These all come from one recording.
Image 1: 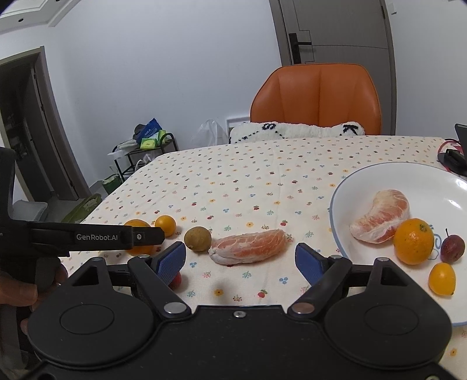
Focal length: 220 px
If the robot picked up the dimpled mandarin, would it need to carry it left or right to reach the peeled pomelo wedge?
left

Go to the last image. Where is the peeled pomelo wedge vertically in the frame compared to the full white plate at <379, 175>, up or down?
down

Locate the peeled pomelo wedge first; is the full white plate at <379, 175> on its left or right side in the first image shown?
right

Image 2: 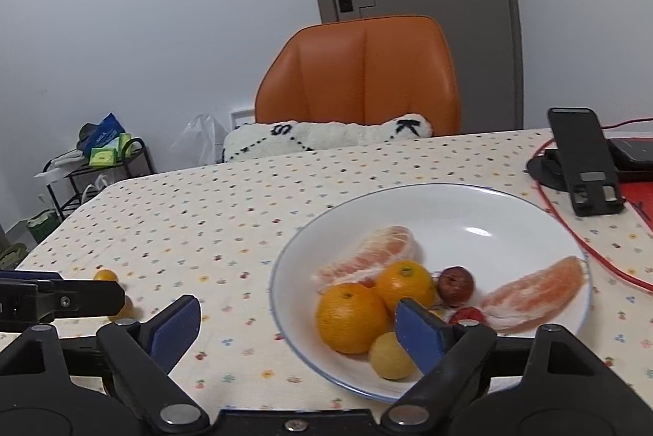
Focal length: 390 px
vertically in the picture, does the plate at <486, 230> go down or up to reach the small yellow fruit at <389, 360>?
down

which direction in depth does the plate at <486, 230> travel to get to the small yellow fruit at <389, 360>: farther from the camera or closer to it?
closer

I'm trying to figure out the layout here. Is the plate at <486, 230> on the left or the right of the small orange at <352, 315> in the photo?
right

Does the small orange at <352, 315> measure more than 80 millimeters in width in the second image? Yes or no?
no

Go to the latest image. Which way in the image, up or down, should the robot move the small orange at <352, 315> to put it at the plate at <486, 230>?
up

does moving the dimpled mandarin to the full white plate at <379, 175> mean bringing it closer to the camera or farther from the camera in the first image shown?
farther

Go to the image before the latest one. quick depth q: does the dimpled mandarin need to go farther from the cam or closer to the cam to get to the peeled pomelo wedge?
farther

